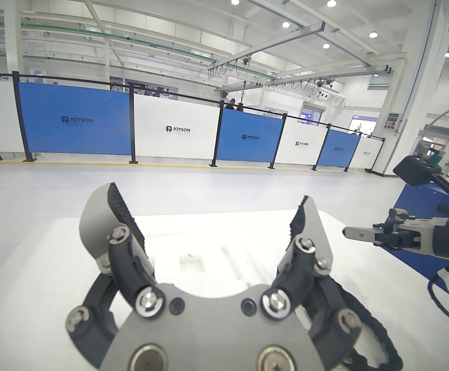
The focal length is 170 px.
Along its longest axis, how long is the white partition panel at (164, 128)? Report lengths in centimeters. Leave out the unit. 130.8
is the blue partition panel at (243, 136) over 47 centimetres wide Yep.
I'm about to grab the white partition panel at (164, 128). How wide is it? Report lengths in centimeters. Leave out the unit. 88.8
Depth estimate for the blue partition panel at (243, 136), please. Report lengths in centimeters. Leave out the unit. 315.0
